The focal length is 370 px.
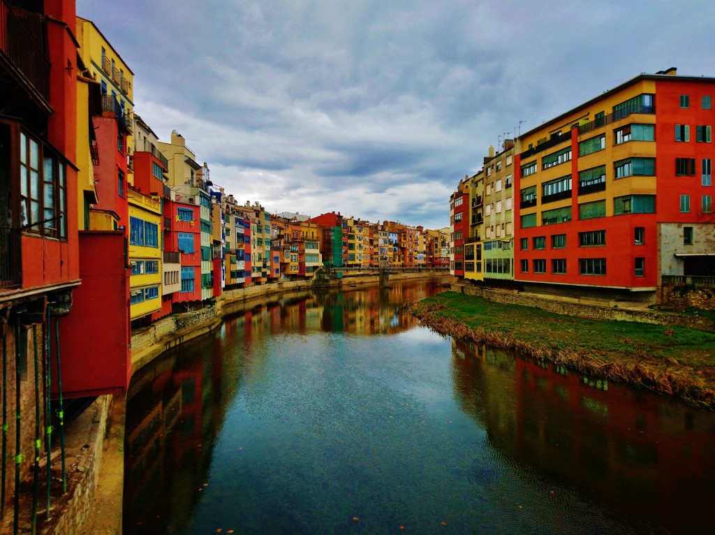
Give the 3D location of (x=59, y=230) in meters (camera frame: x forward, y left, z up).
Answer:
(7.88, 6.40, 0.80)

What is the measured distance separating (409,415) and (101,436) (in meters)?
12.7

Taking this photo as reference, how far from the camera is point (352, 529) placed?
10.6m

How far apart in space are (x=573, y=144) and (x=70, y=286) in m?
39.8

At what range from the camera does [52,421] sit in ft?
35.2

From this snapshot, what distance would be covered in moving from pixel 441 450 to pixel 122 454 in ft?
38.1

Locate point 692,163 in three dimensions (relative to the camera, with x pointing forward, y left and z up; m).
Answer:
(29.39, -26.77, 8.35)

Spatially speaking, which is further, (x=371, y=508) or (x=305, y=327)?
(x=305, y=327)

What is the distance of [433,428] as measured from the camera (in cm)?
1680

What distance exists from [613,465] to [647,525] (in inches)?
123

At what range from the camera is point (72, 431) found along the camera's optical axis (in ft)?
36.0

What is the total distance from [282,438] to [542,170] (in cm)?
3788

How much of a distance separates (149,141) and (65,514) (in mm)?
36394

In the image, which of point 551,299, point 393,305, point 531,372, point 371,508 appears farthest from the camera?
point 393,305

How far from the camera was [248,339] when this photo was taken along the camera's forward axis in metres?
34.8

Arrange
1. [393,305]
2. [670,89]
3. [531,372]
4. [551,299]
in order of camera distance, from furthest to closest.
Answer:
1. [393,305]
2. [551,299]
3. [670,89]
4. [531,372]

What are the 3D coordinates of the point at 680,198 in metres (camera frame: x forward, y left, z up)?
(29.28, -25.72, 5.53)

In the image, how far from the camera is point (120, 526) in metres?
9.85

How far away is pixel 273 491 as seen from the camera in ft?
40.4

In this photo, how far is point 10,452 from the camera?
7.34 metres

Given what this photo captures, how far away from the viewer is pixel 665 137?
29.1 m

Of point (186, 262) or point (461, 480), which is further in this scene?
point (186, 262)

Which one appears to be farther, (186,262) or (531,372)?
(186,262)
